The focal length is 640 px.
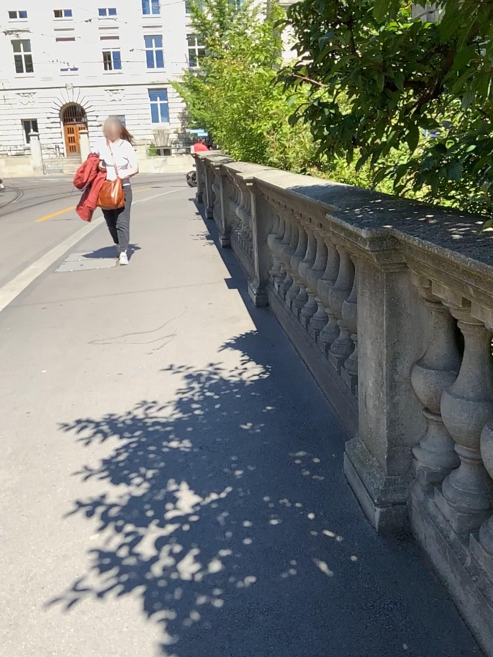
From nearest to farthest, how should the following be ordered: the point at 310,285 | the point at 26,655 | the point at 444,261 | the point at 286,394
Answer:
the point at 444,261, the point at 26,655, the point at 286,394, the point at 310,285

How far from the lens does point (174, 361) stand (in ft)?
13.5

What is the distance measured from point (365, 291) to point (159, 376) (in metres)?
1.97

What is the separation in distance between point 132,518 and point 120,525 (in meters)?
0.05

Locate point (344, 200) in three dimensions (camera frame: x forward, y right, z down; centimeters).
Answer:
(256, 39, -51)

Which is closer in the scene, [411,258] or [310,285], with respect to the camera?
[411,258]

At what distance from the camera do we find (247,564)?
2.12m

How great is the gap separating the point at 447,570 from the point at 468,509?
0.19 meters

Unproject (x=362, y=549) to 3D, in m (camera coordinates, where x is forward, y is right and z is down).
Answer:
(2.14, 0.39, 0.73)

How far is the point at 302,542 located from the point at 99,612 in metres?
0.69

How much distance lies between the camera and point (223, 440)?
2998mm

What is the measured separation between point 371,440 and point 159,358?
2.19 m

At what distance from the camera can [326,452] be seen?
282cm

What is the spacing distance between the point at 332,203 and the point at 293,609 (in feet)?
5.06

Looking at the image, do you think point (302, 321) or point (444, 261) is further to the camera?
point (302, 321)

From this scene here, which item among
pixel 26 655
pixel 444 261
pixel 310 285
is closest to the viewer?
pixel 444 261

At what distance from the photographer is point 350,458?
8.03 ft

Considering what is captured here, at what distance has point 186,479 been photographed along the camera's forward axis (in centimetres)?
268

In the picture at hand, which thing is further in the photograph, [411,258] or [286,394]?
[286,394]

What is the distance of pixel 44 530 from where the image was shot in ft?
7.87

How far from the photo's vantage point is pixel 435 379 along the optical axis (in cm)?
205

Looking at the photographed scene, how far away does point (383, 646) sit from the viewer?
1738mm

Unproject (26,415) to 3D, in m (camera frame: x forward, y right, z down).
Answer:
(3.43, -1.17, 0.46)
